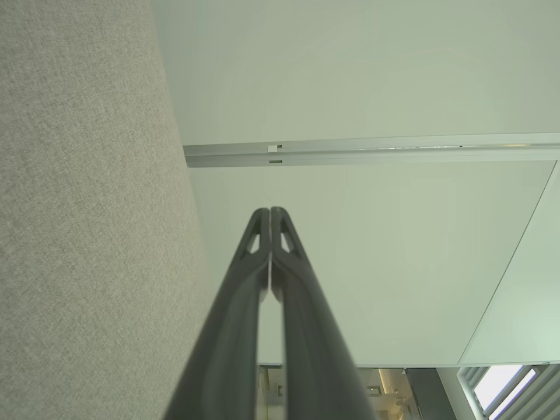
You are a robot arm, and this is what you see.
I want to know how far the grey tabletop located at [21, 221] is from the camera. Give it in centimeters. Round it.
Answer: about 14 cm
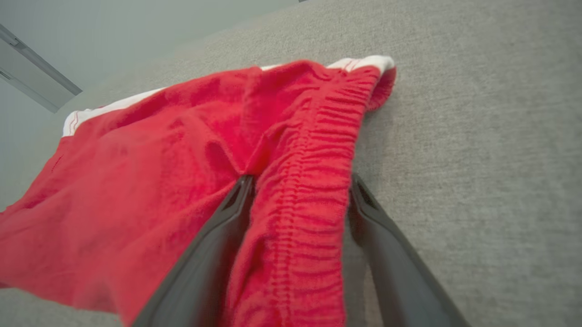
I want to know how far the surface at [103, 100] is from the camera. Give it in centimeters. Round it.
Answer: about 31 cm
